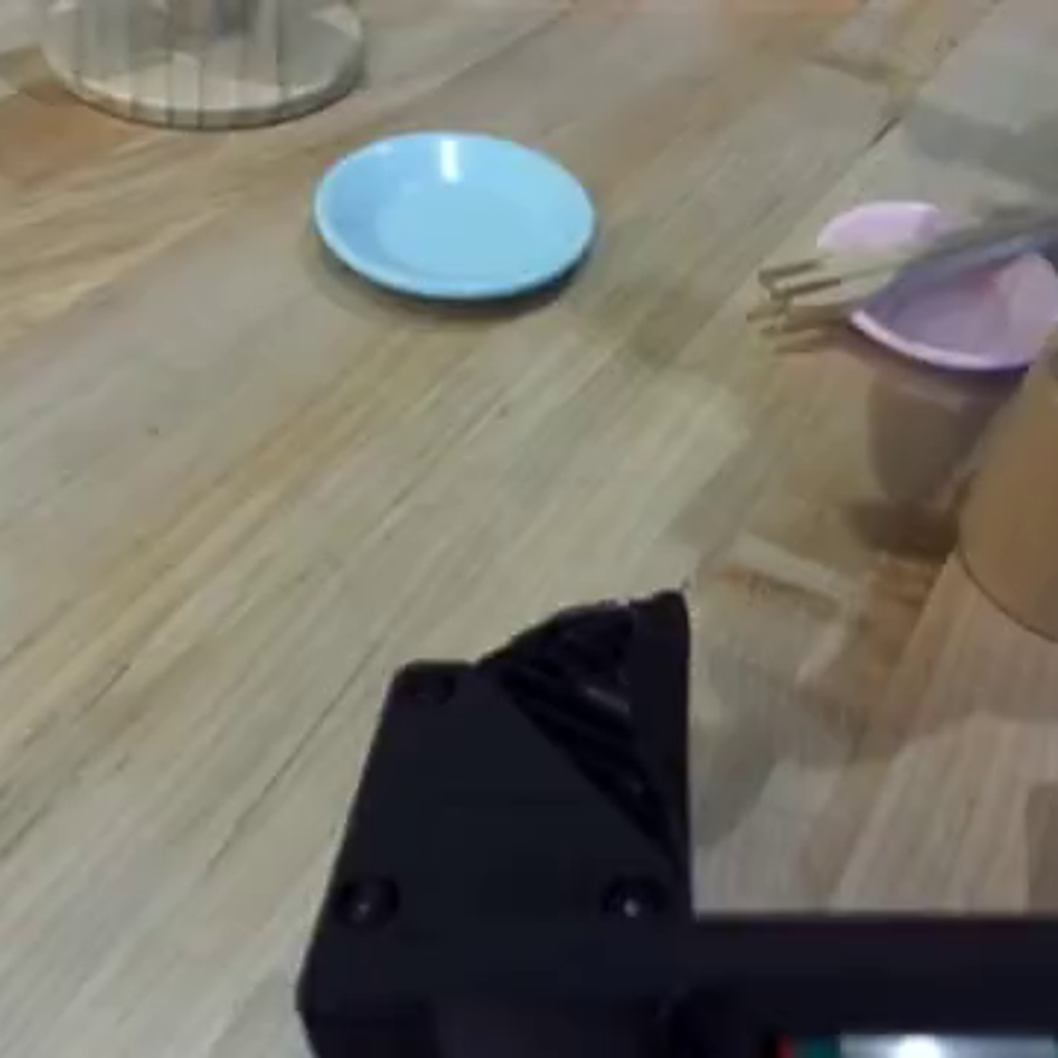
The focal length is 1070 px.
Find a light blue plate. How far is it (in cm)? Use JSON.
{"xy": [454, 216], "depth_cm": 32.1}
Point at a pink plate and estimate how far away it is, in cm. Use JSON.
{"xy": [971, 312], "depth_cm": 32.6}
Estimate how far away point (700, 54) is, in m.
0.421
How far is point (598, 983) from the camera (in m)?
0.099
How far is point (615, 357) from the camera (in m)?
0.297
